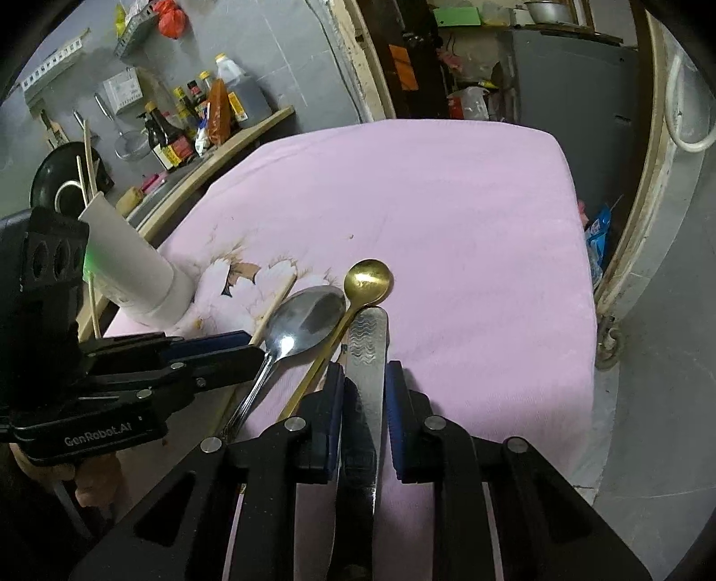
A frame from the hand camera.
Guess how far the spot at 306,460 is from the lens.
Options: 5.0 inches | 9.4 inches | 2.7 inches | 17.6 inches
-> 2.7 inches
Between the knife seen at 369,340 and the spot at 306,460, how far is it?
Options: 2.9 inches | 1.9 inches
-> 2.9 inches
the depth at the knife seen at 369,340?
Options: 11.3 inches | 5.3 inches
-> 5.3 inches
State how much farther from the camera the spot at 152,204 is than the spot at 305,161.
Options: 15.1 inches | 29.9 inches | 7.6 inches
-> 15.1 inches
